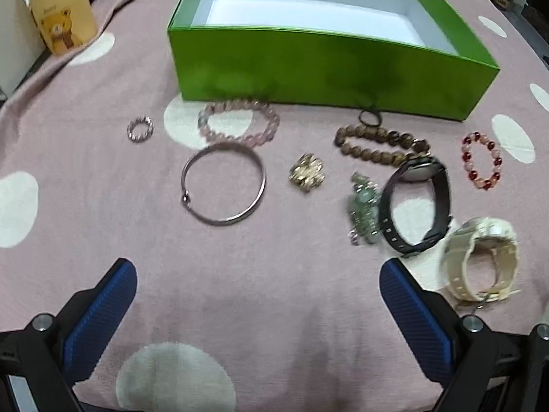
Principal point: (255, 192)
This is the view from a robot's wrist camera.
Q: Using a camera-centered coordinate system with x right, y down, z forward, where is the gold flower brooch, in millimetres?
A: (33, -2, 199)
Q: Identify the yellow bear bottle and give its position relative to the camera as x, y, z in millimetres, using the axes x right, y down, z forward.
A: (-216, -188, 235)
Q: position of the green charm wrt camera, x right, y down, z forward, units millimetres?
A: (68, 26, 183)
